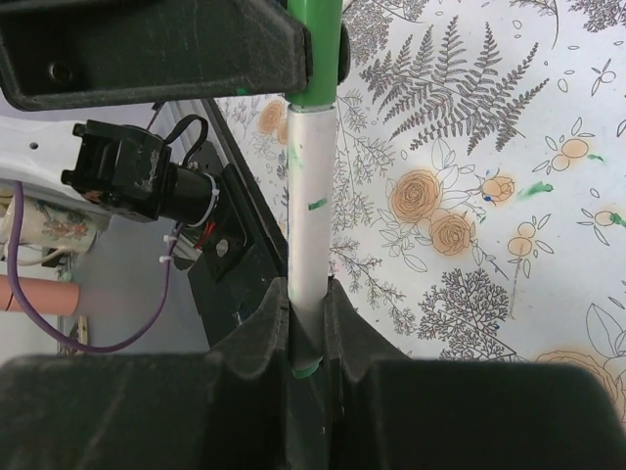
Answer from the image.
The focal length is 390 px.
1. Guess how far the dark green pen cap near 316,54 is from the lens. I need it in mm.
83 mm
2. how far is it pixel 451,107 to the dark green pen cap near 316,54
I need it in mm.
216 mm
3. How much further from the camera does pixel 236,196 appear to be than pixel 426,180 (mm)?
159 mm
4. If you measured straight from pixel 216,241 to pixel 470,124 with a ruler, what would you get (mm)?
287 mm
